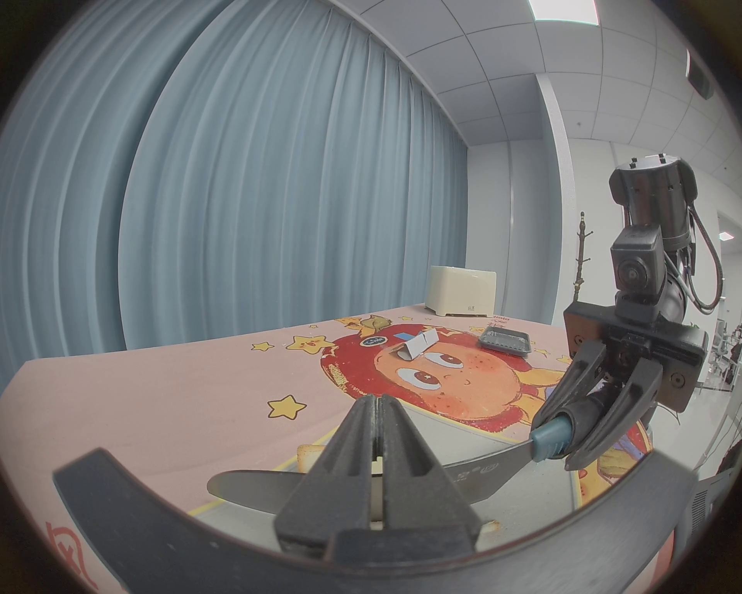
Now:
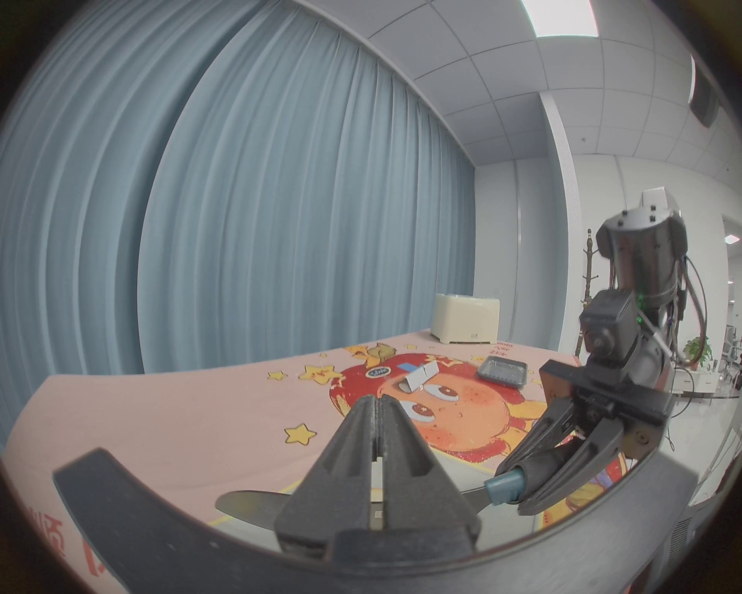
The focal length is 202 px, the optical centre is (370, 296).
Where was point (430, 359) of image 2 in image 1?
[428, 329]
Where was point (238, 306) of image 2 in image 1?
[224, 283]
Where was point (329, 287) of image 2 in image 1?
[319, 263]
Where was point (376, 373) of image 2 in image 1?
[371, 342]
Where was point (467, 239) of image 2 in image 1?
[459, 219]
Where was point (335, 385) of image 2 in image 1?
[327, 355]
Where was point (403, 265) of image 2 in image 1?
[395, 242]
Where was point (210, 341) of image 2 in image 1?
[196, 322]
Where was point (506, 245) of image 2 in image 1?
[498, 226]
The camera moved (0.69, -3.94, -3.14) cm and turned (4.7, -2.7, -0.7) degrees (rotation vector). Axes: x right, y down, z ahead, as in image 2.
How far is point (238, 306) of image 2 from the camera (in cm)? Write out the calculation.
Match in image 1: (224, 283)
Lens distortion: too large to triangulate
Depth by eye ≈ 74.2 cm
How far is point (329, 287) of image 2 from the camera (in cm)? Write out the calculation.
Match in image 1: (319, 263)
Lens distortion: small
Corrected for the turn = (319, 263) rotated by (-4.7, 2.7, 0.7) degrees = (330, 280)
Shift in y = 280 − 287 = -7 px, too small to triangulate
Depth by eye ≈ 104.1 cm
